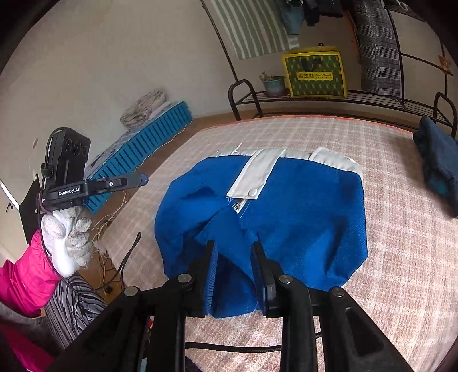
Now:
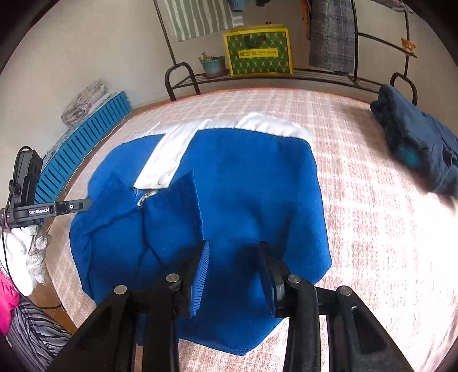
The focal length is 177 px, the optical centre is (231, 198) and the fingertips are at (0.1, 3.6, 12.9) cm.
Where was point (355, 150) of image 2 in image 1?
[395, 179]
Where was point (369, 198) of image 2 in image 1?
[401, 220]
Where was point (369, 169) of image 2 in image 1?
[405, 197]
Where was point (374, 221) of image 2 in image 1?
[402, 238]
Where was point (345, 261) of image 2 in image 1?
[377, 265]
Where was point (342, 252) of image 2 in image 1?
[376, 258]
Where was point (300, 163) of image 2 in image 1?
[352, 192]
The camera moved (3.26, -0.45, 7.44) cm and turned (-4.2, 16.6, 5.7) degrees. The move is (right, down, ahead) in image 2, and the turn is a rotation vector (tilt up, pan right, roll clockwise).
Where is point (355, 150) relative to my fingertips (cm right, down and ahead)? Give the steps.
Match in image 1: (395, 179)
Lens distortion: too large to triangulate
Estimated depth: about 22.4 cm
Right of the camera: about 19.7 cm
Down from the camera: about -7.7 cm
From the fingertips = (right, down, depth) - fingertips = (19.7, -7.7, 22.4) - (0.1, 3.6, 12.9) = (19.6, -11.3, 9.5) cm
Between the fingers? no
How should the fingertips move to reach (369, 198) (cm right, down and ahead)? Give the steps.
Match in image 1: (401, 220)
Lens distortion: too large to triangulate
Estimated depth: about 17.3 cm
Right of the camera: about 17.5 cm
Down from the camera: about 0.1 cm
From the fingertips = (right, down, depth) - fingertips = (17.5, 0.1, 17.3) - (0.1, 3.6, 12.9) = (17.4, -3.5, 4.4) cm
Between the fingers? no
